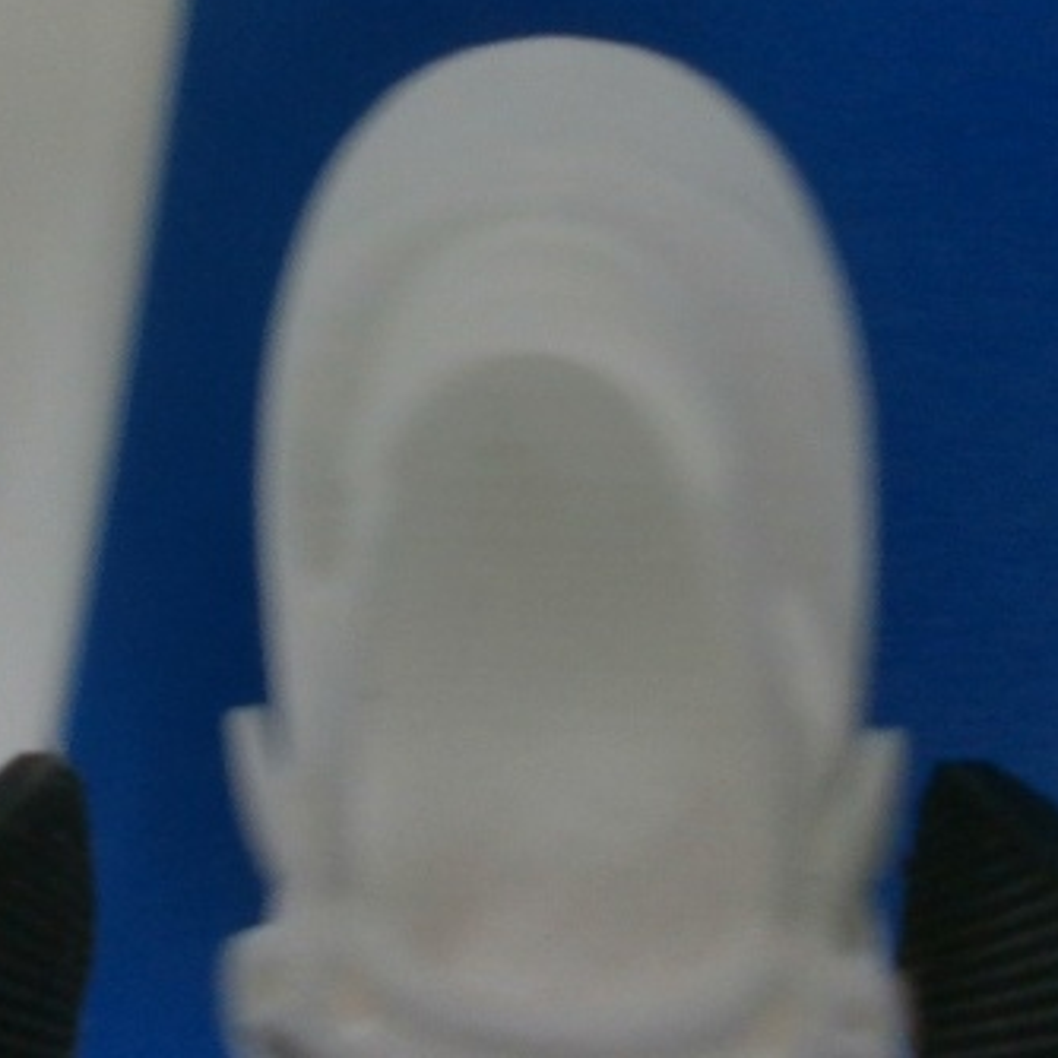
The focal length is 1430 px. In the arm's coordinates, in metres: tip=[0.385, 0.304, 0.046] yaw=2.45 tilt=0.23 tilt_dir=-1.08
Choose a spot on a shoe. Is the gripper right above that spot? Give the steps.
Shoe: at (555, 521)
Where the gripper would land: (521, 778)
Gap right in the image: about 0.001 m
Gap up in the image: about 0.023 m
Image right, in the arm's axes = (cos(yaw), sin(yaw)) = (cos(2.45), sin(2.45)) = (-0.770, 0.638)
Image up, in the arm's axes = (-sin(yaw), cos(yaw)) = (-0.638, -0.770)
Move = gap right * image right + gap up * image up = 0.001 * (-0.770, 0.638) + 0.023 * (-0.638, -0.770) = (-0.015, -0.017) m
Goal = tip + move = (0.385, 0.304) + (-0.015, -0.017) = (0.370, 0.287) m
Length of the move = sqrt((-0.015)^2 + (-0.017)^2) = 0.023 m
Lined up (within 0.02 m)? 0.023 >= 0.02, so no
